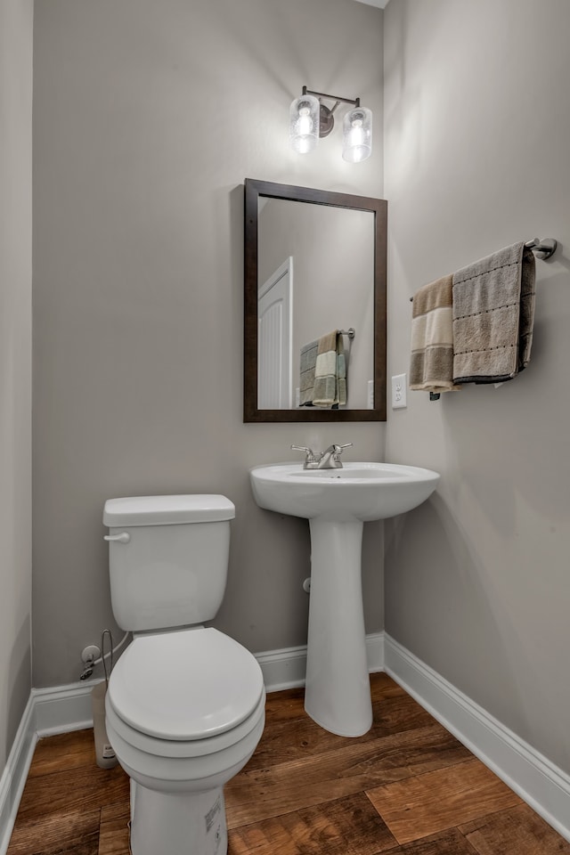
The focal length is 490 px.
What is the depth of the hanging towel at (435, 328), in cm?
151.0
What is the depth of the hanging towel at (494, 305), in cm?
131.2
